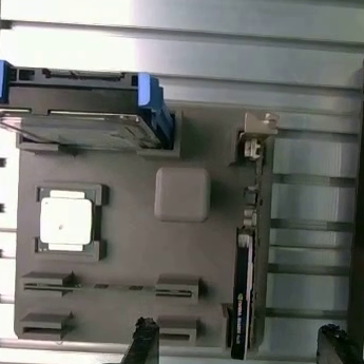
Depth of the point at x=74, y=224 from the viewer, in cm?

~35.1 cm

Please tell me the depth of the gpu located at x=242, y=275 as seen from the camera. Measure in cm.

~28.2 cm

Estimate how far from the lens the point at x=7, y=238 is. Measure in cm.

~37.8 cm

The point at x=112, y=297 is how far from the camera, in cm?

~36.1 cm

So how far away from us is the point at x=269, y=258 in this picture, in cm?

~36.3 cm

Taking the point at x=13, y=71 as the reference, how far behind it is the point at x=350, y=35 in depth, in cm?

~14.2 cm

